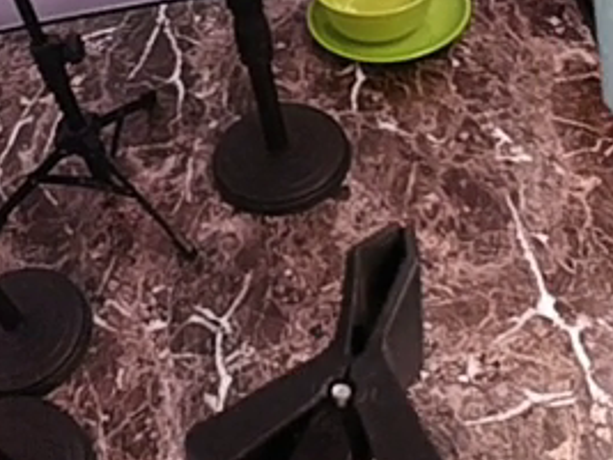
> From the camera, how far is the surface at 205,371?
0.519 m
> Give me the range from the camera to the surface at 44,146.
0.682 m
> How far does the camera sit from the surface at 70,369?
0.526 m
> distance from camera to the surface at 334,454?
0.147 m
